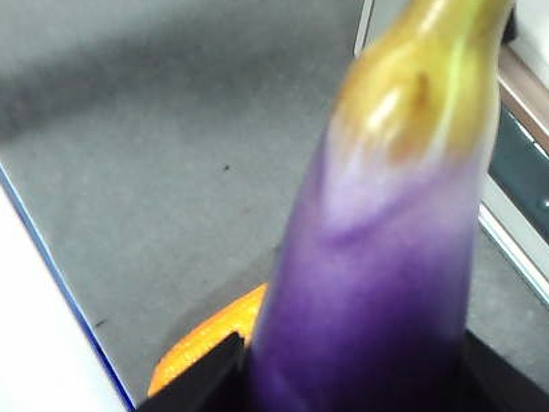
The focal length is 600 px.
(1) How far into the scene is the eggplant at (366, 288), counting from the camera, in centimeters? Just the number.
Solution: 9
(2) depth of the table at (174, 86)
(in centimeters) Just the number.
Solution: 56
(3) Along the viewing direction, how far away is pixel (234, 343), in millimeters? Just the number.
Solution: 115
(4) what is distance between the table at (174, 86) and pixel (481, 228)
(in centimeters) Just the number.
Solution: 30
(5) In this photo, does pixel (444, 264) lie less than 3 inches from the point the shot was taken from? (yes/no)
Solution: no
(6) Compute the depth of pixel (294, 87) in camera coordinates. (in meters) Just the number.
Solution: 0.56
